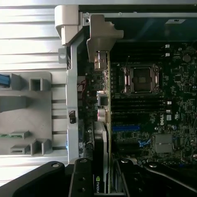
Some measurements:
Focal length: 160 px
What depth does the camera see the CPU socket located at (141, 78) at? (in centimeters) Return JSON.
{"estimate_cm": 39.7}
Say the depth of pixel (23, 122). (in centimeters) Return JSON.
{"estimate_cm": 39.8}
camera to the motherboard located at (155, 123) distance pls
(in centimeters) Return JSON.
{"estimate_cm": 40.4}
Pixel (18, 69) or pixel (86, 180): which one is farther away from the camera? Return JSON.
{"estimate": "pixel (18, 69)"}
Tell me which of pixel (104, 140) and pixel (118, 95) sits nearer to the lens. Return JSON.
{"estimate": "pixel (104, 140)"}
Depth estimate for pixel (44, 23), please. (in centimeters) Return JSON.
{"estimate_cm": 40.3}
